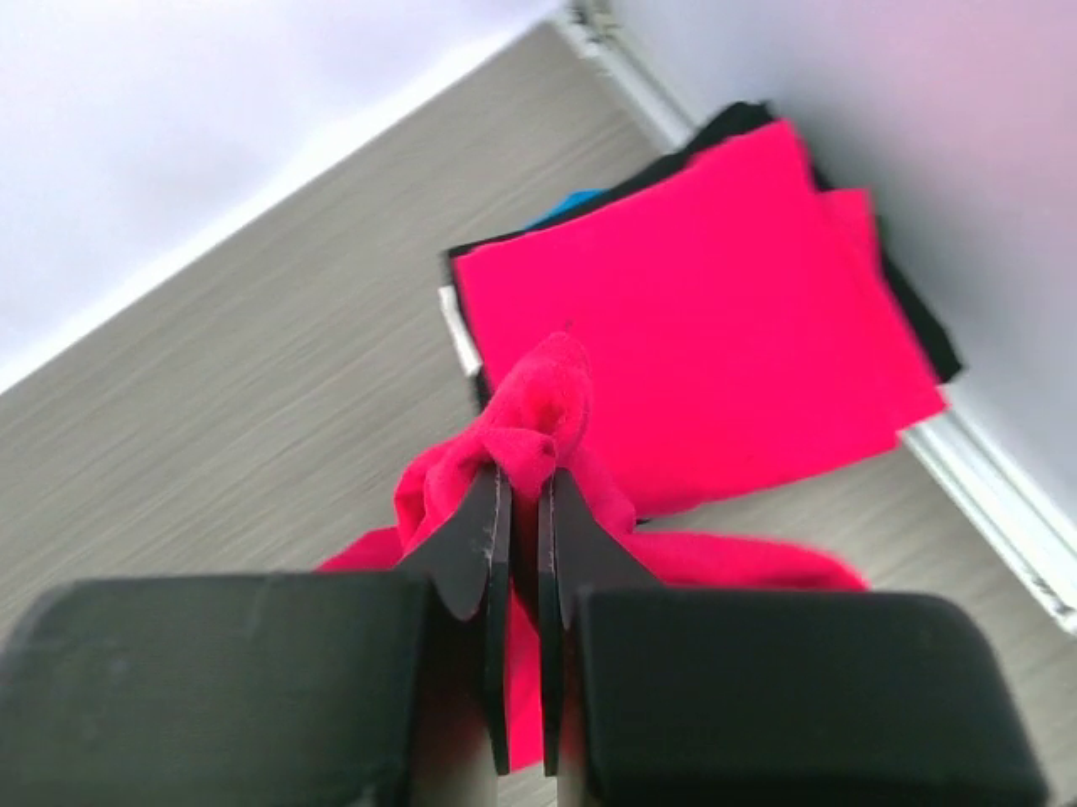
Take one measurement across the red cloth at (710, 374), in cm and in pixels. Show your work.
Actual span ≈ 20.0 cm
Endpoints: (642, 192), (754, 490)
Span in the image = √((754 − 642)² + (490 − 192)²) = 318 px
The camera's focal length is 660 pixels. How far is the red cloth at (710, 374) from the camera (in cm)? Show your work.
Distance = focal length × actual span / span in the image = 660 × 20.0 / 318 = 41.5 cm
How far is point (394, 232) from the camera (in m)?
0.595
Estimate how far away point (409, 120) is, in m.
0.629
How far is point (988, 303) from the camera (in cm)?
38.5
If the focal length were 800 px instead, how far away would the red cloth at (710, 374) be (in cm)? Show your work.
Distance = focal length × actual span / span in the image = 800 × 20.0 / 318 = 50.3 cm
